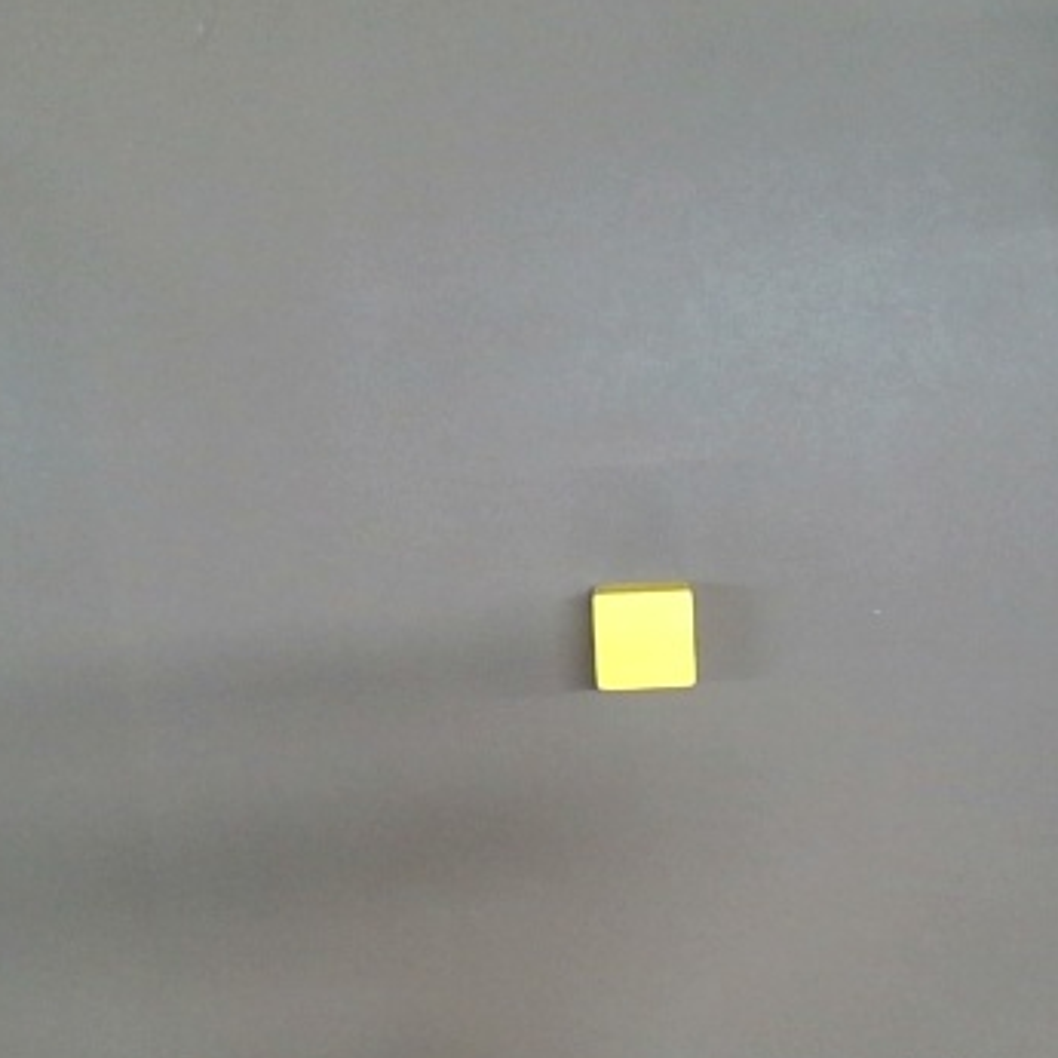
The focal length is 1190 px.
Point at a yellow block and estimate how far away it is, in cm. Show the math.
Location: (645, 624)
Edge pixels: (644, 584), (644, 688)
Apparent span = 688 - 584 = 104 px
Actual span: about 5.3 cm
Depth = focal length * actual span / apparent span = 1190 * 5.3 / 104 = 60.6 cm
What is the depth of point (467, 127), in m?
0.608
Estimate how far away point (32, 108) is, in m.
0.607
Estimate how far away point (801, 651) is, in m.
0.655
